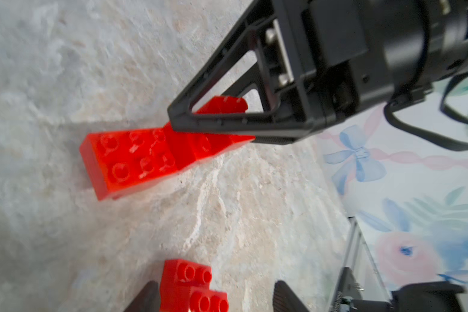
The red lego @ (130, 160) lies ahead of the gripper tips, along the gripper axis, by 4.4 cm.
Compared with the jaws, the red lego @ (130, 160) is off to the left.
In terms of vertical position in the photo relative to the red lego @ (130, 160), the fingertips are further down.
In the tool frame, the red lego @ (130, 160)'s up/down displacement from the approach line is 4.2 cm up.
